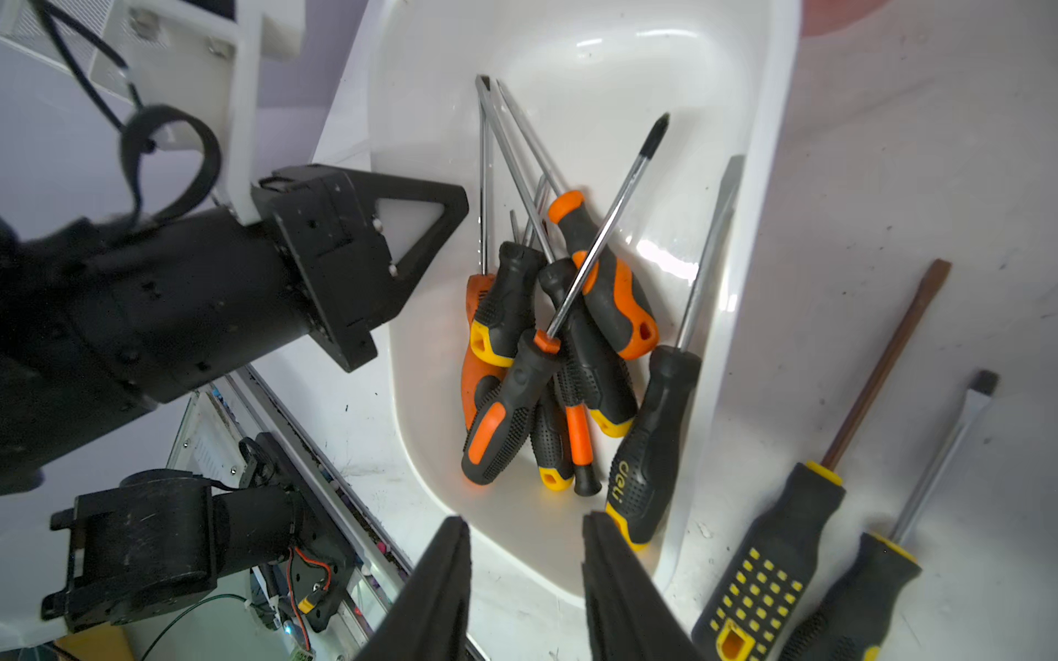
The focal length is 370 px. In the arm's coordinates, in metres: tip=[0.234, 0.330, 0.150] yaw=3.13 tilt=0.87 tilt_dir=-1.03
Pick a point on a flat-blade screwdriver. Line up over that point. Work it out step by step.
Flat-blade screwdriver: at (843, 632)
Where the gripper would land: (619, 493)
Gap right in the image ≈ 0.072 m
Gap up in the image ≈ -0.045 m
Image right, in the arm's axes = (cos(yaw), sin(yaw)) = (cos(3.13), sin(3.13)) = (-1.000, 0.012)
Image up, in the arm's axes = (-sin(yaw), cos(yaw)) = (-0.012, -1.000)
Move = gap right × image right + gap up × image up = 0.072 × (-1.000, 0.012) + (-0.045) × (-0.012, -1.000) = (-0.071, 0.046) m
Goal = tip + move = (0.234, 0.330) + (-0.071, 0.046) = (0.163, 0.376) m
Distance to move = √((-0.071)² + 0.046²) = 0.085 m
Lined up to begin with (within 0.02 m)? 0.085 ≥ 0.02, so no
